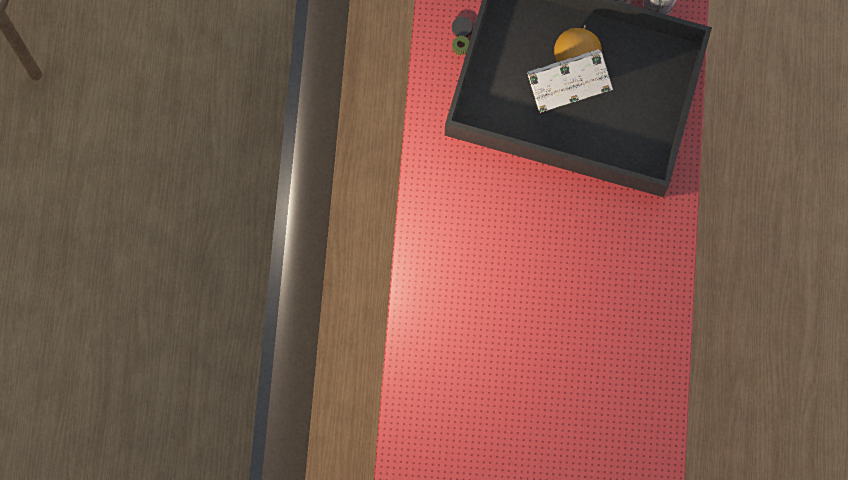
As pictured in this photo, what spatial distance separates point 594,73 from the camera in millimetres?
3350

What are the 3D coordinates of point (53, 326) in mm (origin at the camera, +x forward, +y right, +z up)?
(4224, -798, -186)

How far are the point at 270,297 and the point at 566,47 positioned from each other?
0.717m

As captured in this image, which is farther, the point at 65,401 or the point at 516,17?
the point at 65,401

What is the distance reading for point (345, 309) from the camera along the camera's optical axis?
13.899ft

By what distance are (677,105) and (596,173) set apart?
0.201m

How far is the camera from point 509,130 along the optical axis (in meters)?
3.462

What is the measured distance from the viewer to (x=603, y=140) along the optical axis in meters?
3.459

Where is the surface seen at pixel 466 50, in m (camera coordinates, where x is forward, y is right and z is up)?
(3.477, 0.075, 0.336)

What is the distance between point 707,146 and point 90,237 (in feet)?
4.482

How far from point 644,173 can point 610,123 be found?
108 millimetres

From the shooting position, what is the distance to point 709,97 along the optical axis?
4347 millimetres

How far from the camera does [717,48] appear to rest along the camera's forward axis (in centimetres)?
437.3

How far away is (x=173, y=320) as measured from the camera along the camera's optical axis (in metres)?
4.229

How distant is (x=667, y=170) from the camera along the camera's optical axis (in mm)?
3389

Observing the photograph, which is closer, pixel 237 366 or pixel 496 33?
pixel 496 33
